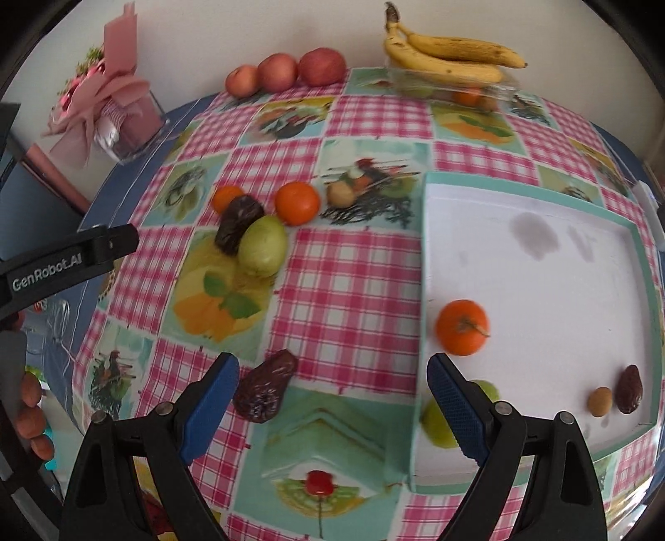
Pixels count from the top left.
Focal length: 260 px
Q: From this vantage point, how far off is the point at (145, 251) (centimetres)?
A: 25.5 cm.
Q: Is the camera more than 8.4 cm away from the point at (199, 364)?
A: Yes.
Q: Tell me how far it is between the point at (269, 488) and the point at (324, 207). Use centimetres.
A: 23.7 cm.
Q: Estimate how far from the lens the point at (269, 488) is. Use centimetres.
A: 13.8 cm.
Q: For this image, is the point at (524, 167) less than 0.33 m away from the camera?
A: Yes.
